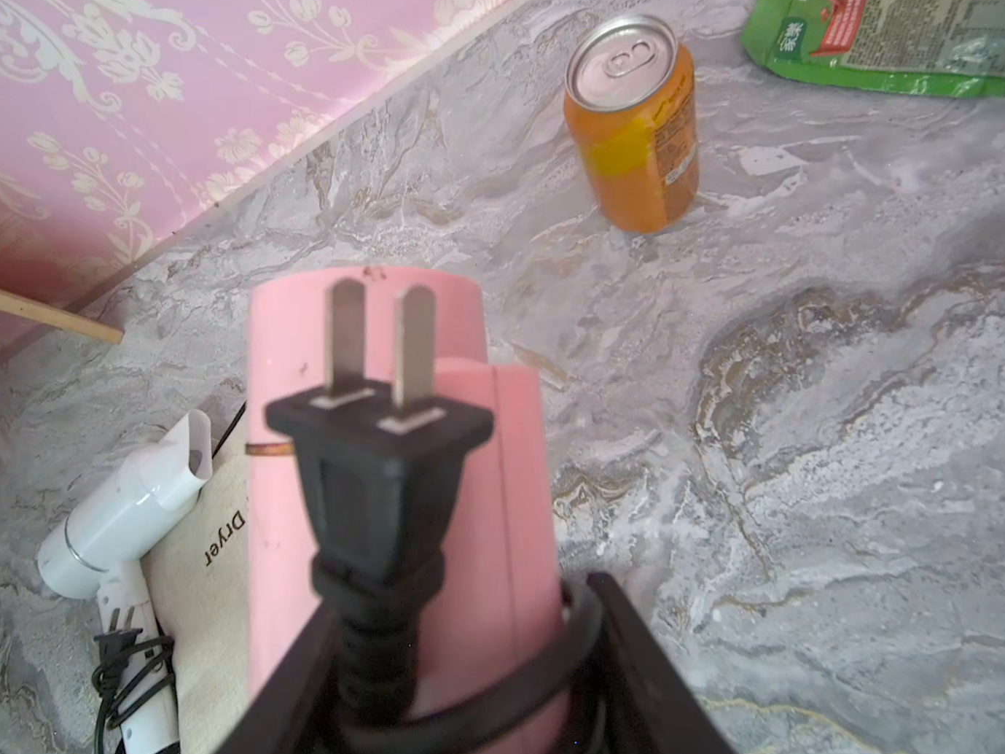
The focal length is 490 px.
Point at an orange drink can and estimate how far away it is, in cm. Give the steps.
Position in the image: (636, 130)
Edges: (567, 126), (696, 122)
Apparent size = sqrt((696 - 567)^2 + (126 - 122)^2) = 129 px
Real size ≈ 6.5 cm
Distance from the camera = focal length * real size / apparent size = 490 * 6.5 / 129 = 24.7 cm
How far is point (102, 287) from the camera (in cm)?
61.5
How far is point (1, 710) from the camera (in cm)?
46.3
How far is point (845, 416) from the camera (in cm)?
25.7
